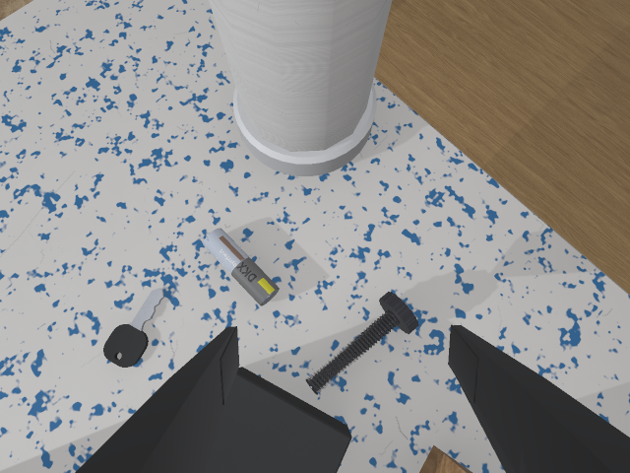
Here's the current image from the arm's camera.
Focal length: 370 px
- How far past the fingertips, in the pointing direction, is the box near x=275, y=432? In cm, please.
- 0.9 cm
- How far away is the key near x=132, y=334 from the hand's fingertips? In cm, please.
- 12.6 cm
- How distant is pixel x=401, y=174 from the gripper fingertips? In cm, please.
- 12.7 cm
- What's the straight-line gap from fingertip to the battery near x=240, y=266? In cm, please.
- 8.1 cm
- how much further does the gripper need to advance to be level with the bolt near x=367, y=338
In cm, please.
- 4.0 cm
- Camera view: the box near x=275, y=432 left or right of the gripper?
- left
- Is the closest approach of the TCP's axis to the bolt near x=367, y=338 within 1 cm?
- no
